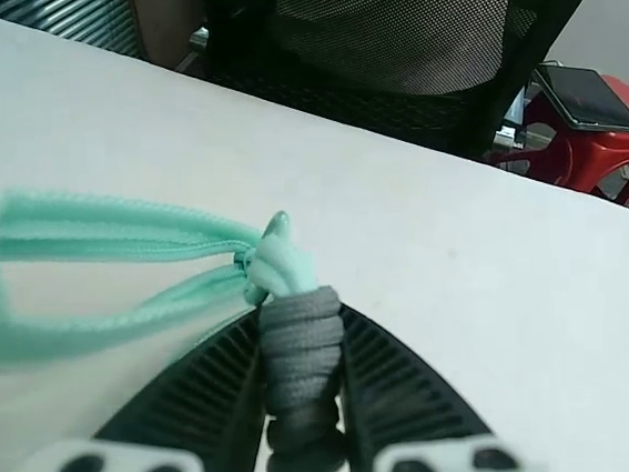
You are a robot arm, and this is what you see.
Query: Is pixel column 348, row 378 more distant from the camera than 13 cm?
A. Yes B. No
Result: B.
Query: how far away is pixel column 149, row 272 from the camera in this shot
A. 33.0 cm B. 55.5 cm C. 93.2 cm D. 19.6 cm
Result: A.
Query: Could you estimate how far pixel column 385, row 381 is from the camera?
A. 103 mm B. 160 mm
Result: A.
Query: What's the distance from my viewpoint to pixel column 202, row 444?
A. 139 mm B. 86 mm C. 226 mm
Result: B.
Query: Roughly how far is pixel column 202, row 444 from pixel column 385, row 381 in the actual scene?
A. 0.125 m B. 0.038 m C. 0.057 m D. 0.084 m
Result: B.
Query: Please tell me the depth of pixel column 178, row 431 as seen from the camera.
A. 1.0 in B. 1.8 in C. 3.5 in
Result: C.
